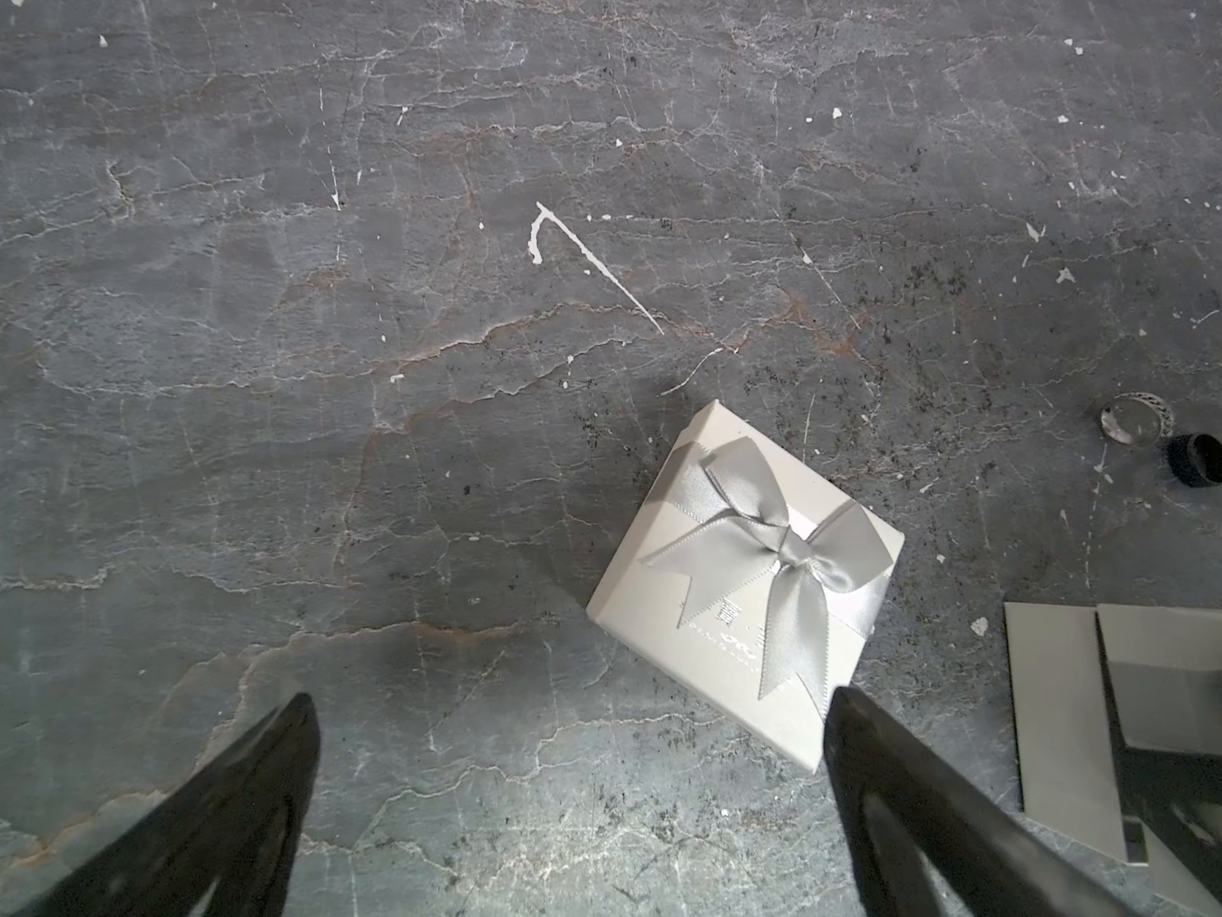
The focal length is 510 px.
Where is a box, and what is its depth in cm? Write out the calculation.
Position in the image: (709, 651)
Endpoints: (689, 687), (830, 482)
Size in pixels = √((830 − 689)² + (687 − 482)²) = 249 px
Real size ≈ 7.4 cm
Distance = focal length × real size ÷ size in pixels = 510 × 7.4 ÷ 249 = 15.2 cm
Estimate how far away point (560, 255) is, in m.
0.203
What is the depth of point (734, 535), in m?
0.152
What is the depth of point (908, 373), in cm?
22.0
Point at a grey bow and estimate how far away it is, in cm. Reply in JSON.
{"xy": [719, 485], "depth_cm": 15.5}
